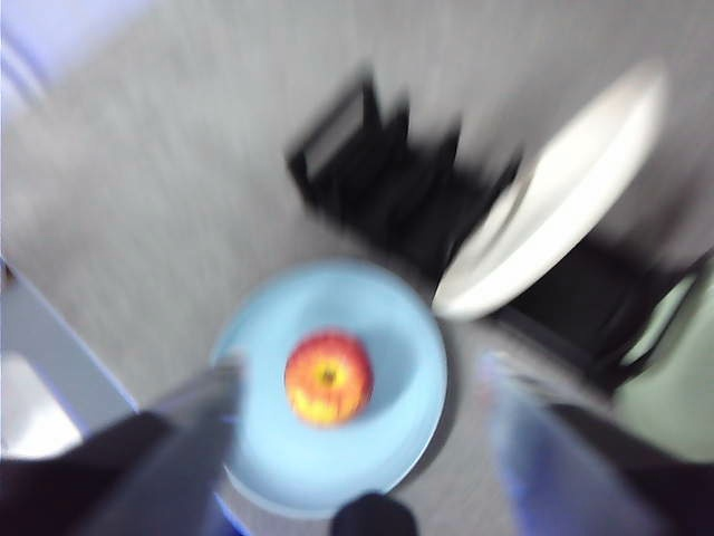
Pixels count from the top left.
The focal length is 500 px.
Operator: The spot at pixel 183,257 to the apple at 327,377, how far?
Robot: 23.5 cm.
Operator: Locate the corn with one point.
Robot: No corn in view.
